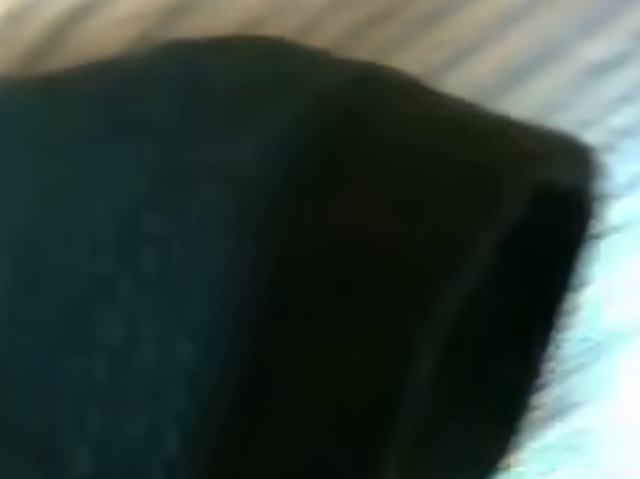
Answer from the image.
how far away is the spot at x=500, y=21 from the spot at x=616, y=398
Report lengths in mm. 72 millimeters
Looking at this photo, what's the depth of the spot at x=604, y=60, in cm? 14.6 centimeters
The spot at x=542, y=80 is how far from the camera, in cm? 14.8 centimeters
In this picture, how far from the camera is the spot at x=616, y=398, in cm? 17.3 centimeters
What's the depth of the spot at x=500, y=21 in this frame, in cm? 14.5 centimeters
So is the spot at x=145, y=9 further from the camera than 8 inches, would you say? no
